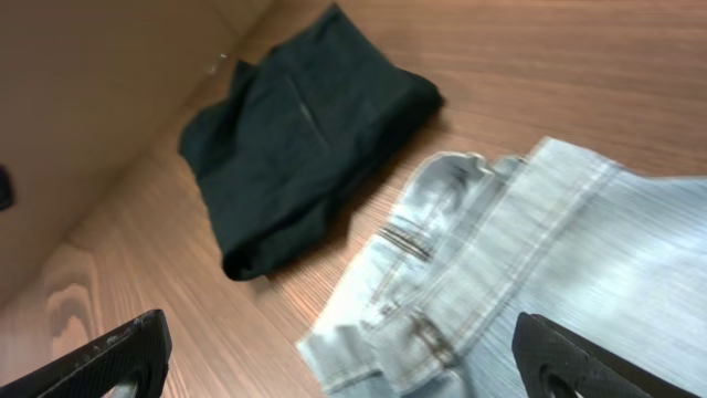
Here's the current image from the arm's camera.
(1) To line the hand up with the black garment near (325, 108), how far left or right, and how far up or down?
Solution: left: 1.1 in, up: 0.0 in
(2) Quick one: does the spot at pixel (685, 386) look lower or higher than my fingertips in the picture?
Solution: lower
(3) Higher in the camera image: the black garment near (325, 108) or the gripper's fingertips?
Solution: the black garment near (325, 108)
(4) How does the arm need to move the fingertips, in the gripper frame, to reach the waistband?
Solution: right: 1.0 in, down: 2.9 in, forward: 2.8 in
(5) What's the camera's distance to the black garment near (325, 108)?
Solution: 14.7 in
